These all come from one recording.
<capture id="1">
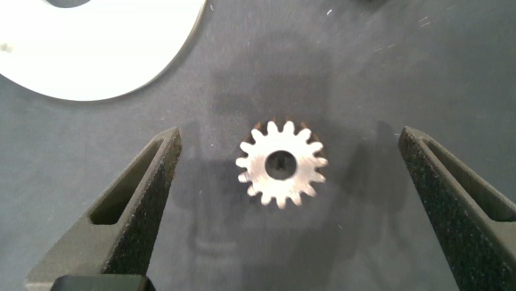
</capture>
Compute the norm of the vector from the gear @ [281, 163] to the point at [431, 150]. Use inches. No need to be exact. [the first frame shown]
3 inches

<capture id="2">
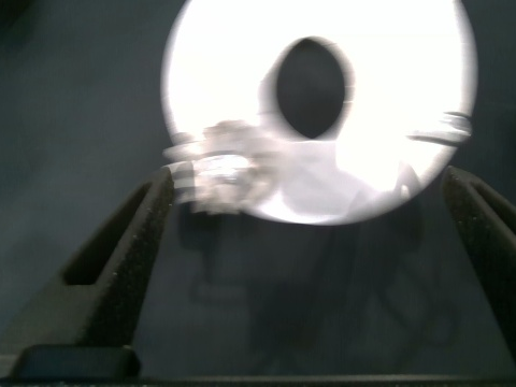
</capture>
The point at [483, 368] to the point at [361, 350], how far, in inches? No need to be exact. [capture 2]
3 inches

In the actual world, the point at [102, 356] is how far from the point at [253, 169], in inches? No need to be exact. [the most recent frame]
4 inches

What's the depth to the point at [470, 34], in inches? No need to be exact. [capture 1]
5 inches

